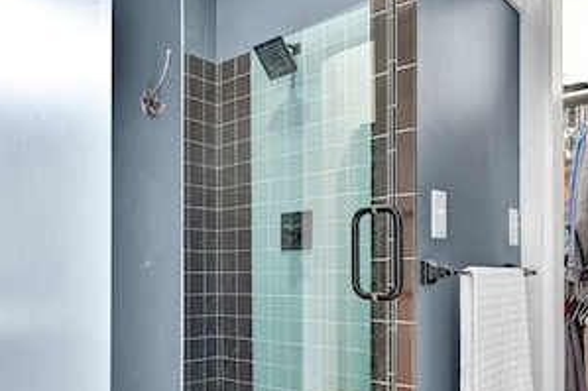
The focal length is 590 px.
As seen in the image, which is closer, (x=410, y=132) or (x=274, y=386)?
(x=274, y=386)

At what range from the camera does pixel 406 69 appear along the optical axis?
159 centimetres

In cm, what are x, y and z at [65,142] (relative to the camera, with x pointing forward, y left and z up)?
(94, 37, 8)

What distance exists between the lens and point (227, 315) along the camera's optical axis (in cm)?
111

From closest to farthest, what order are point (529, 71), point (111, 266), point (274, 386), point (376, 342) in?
point (111, 266) < point (274, 386) < point (376, 342) < point (529, 71)

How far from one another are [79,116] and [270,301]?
563 millimetres

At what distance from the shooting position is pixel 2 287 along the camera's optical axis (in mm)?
1066

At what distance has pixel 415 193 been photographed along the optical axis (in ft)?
5.05

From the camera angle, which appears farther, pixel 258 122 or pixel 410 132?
pixel 410 132

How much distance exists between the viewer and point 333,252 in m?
1.45

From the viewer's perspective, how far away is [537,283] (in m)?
2.16

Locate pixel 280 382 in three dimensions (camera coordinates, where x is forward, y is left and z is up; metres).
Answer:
(1.26, 0.03, -0.41)

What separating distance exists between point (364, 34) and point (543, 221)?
3.41 ft

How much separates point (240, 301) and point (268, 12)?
2.00 feet

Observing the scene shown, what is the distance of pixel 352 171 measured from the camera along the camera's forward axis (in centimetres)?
152

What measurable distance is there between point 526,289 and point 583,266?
1.81 meters

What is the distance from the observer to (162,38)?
0.97 meters

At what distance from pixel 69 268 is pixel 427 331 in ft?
3.24

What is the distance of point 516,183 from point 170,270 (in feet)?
5.31

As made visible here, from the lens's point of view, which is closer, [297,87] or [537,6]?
[297,87]

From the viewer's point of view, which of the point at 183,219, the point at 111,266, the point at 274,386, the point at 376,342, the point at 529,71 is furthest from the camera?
the point at 529,71

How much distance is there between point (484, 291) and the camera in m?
1.69

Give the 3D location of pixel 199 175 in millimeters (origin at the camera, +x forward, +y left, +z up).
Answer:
(1072, 175, 33)
